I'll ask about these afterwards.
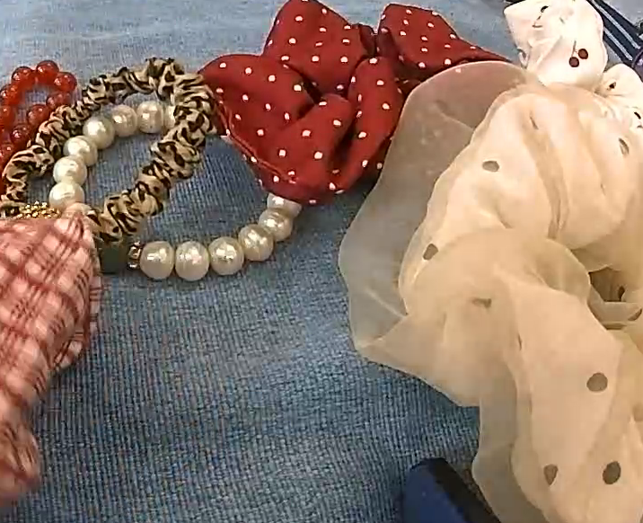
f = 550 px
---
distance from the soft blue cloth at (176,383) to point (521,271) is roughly 2.9 in
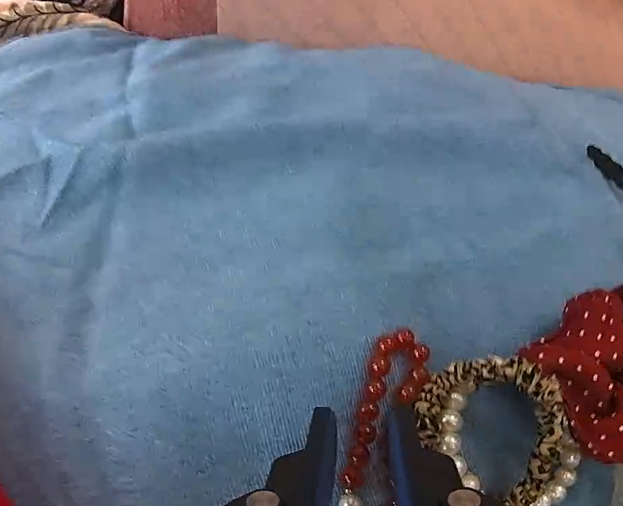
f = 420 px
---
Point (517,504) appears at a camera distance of 4.3 in.
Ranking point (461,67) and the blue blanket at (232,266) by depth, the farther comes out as point (461,67).
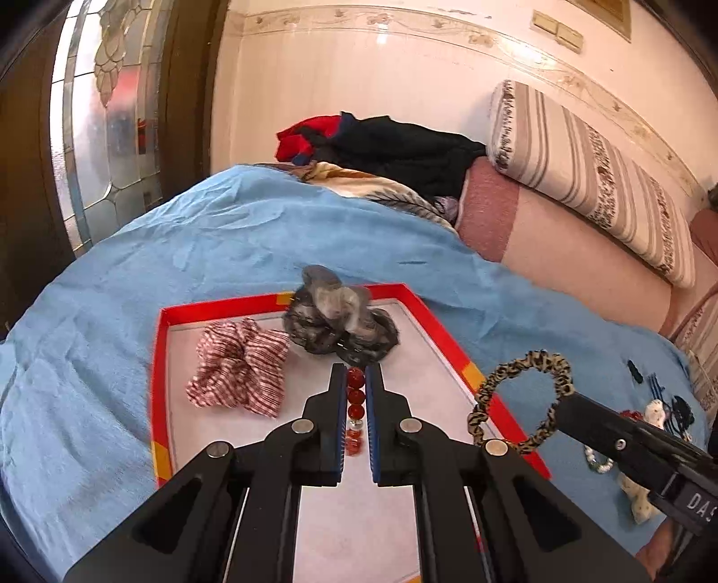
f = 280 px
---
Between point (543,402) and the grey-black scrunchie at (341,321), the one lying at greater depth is point (543,402).
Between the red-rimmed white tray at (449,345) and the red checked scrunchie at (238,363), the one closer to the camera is the red checked scrunchie.
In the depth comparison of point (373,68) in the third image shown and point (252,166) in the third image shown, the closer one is point (252,166) in the third image shown.
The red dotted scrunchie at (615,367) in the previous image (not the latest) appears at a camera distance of 4.8 in.
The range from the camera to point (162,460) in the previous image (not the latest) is 4.6 in.
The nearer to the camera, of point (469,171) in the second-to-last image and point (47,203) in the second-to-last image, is point (47,203) in the second-to-last image.
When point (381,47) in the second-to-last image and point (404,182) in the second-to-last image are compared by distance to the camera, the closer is point (404,182) in the second-to-last image.
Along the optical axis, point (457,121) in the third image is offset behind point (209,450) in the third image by 21.9 in.
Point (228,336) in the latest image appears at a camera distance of 7.7 in.
